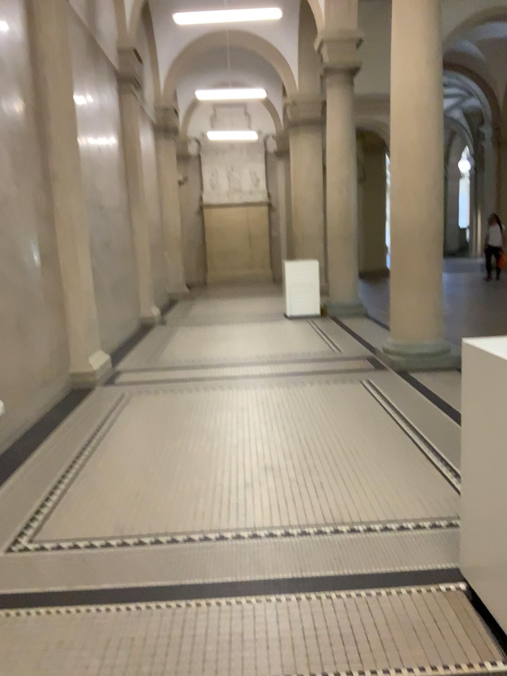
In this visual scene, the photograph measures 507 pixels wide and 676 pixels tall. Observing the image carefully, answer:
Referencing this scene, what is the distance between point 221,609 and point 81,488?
1.46 metres

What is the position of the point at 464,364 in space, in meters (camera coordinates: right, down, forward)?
(0.78, 0.11, 2.11)

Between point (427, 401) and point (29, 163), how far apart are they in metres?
3.91

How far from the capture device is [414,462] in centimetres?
348

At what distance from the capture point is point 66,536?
9.27ft

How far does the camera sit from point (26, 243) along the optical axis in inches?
186

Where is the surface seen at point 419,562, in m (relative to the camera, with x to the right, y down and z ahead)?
(0.71, 0.97, 2.45)

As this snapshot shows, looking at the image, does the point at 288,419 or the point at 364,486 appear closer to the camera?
the point at 364,486

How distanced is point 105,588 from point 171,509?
690mm

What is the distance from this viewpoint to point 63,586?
2.42 metres

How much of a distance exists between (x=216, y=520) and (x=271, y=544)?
0.37m

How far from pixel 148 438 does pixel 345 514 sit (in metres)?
1.77

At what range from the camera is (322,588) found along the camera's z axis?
2.30 meters

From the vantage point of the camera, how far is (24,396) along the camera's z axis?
14.9 ft

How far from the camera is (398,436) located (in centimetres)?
394

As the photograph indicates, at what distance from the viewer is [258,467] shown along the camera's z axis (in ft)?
11.6

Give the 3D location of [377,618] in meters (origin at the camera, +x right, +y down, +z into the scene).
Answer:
(0.46, 1.05, 2.11)

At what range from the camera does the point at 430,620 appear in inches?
81.8

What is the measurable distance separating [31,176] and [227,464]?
3.12 meters
